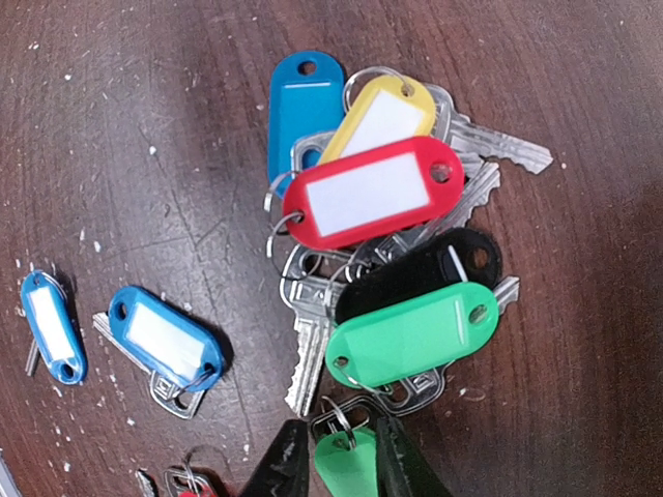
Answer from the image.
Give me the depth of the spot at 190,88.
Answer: The spot at 190,88 sits about 10.5 cm away.
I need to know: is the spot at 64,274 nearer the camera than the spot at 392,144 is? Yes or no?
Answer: No
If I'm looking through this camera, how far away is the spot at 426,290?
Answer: Close to 9.1 cm.
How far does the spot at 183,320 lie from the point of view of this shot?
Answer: 10.1 cm.
